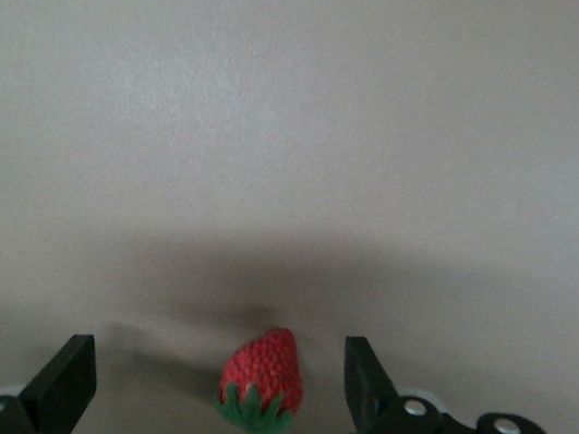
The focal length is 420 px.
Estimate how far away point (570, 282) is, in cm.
16.4
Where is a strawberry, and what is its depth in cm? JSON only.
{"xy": [260, 399], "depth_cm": 14.3}
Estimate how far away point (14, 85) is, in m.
0.17
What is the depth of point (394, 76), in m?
0.17
